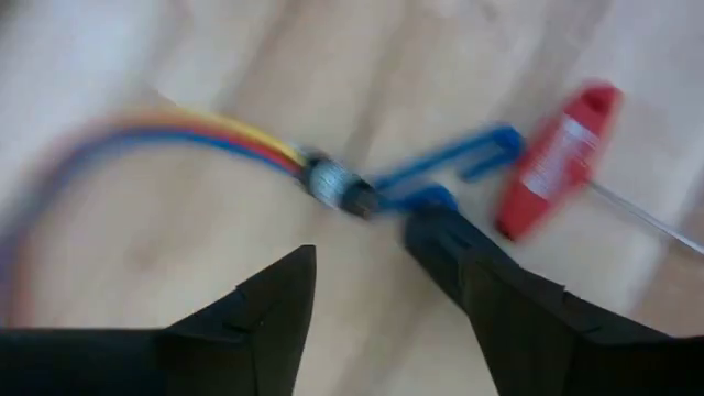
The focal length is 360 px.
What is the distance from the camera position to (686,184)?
0.497ft

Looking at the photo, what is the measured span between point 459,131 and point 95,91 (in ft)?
0.729

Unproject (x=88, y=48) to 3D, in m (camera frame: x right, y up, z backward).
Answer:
(-0.172, 0.098, -0.227)

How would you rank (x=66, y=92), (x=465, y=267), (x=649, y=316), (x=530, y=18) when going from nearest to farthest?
(x=465, y=267) → (x=649, y=316) → (x=530, y=18) → (x=66, y=92)

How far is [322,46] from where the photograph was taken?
0.637ft

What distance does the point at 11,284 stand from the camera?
20.6 centimetres

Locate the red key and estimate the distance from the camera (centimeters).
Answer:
(554, 160), 15.1 centimeters

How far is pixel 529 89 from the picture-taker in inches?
6.68

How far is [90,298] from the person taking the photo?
0.203 m

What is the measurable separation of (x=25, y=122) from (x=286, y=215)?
0.193m

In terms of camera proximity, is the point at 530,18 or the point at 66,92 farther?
the point at 66,92

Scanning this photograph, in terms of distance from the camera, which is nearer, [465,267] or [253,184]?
[465,267]

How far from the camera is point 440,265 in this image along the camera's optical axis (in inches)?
5.97

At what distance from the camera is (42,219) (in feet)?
0.698

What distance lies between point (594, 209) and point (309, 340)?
0.478 ft

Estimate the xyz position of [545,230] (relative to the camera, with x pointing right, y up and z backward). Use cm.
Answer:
(8.6, -1.3, -16.0)

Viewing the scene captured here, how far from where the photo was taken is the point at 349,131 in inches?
7.28

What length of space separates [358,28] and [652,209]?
165 millimetres
